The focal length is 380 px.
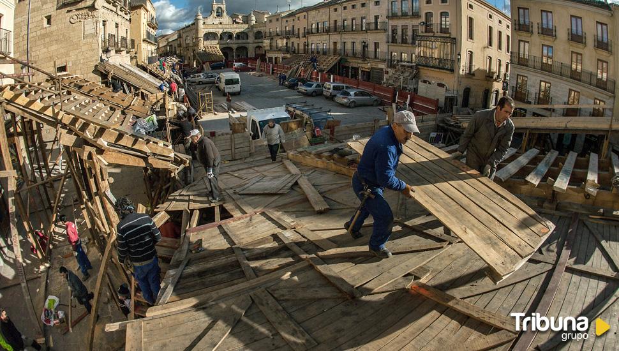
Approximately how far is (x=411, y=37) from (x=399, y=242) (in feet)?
114

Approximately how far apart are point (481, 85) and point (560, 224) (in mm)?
29077

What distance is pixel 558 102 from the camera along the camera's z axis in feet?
73.3

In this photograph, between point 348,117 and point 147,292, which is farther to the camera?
point 348,117

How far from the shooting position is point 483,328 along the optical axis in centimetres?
378

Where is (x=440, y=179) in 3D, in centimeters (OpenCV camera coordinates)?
(191, 6, 547)

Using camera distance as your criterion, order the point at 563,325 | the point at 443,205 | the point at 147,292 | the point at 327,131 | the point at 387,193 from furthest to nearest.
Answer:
the point at 327,131 > the point at 387,193 > the point at 147,292 > the point at 443,205 > the point at 563,325

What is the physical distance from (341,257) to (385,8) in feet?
132

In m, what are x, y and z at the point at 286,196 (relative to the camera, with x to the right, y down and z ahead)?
(-0.50, 0.44, 8.00)

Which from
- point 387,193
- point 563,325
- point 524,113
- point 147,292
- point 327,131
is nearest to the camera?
point 563,325

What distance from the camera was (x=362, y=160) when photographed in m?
4.97

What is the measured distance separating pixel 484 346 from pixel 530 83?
25608 mm

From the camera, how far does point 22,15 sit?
21.0 m

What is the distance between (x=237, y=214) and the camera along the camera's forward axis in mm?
7402

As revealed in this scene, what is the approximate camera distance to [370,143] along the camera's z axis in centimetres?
484

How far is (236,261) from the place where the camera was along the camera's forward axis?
5445mm

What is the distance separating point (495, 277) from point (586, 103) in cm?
2195

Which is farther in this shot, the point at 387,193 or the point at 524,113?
the point at 524,113

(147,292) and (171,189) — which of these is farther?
(171,189)

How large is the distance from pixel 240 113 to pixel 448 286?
24.7 m

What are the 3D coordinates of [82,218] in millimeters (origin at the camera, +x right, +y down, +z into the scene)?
(-7444, 1413, 12328)

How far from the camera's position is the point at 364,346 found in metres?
3.65

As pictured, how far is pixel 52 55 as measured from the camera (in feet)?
73.6
